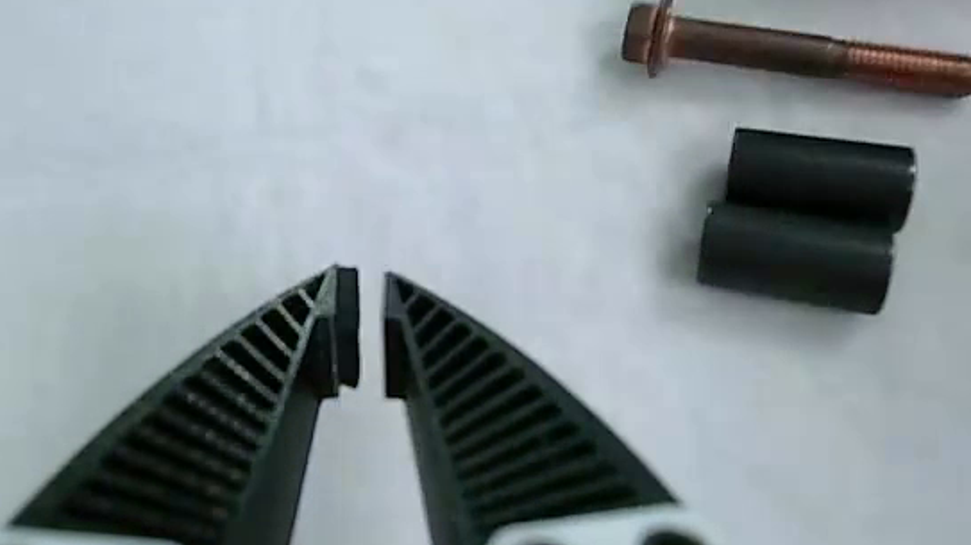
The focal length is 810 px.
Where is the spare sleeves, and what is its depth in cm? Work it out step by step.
Pixel: (819, 179)
Edge pixels: (815, 213), (827, 139)
Size in the image = sqrt((827 - 815)^2 + (213 - 139)^2) = 75 px
Physical size: about 1.5 cm
Distance = focal length * physical size / size in the image = 810 * 1.5 / 75 = 16.2 cm
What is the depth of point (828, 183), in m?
0.16
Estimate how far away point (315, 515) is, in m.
0.17
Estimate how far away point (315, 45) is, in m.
0.23
